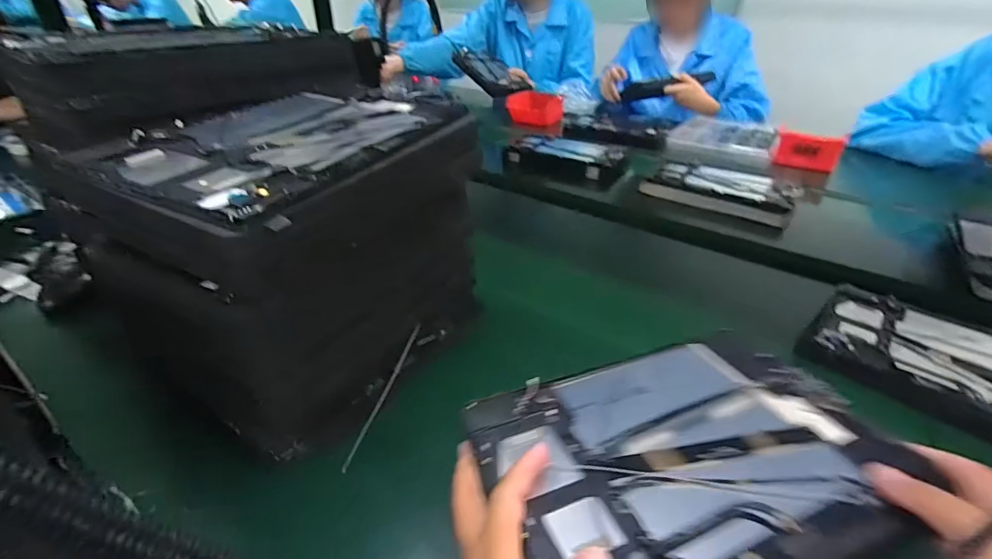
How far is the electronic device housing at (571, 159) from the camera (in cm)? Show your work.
Edges: (503, 151), (625, 171)
Actual span ≈ 26.8 cm
Apparent span = √((625 - 503)² + (171 - 151)²) = 124 px
Focal length ≈ 460 px
Distance = focal length · actual span / apparent span = 460 · 26.8 / 124 = 99.4 cm
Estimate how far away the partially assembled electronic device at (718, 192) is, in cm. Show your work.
Edges: (642, 180), (791, 218)
Actual span ≈ 27.9 cm
Apparent span = √((791 - 642)² + (218 - 180)²) = 154 px
Distance = focal length · actual span / apparent span = 460 · 27.9 / 154 = 83.3 cm
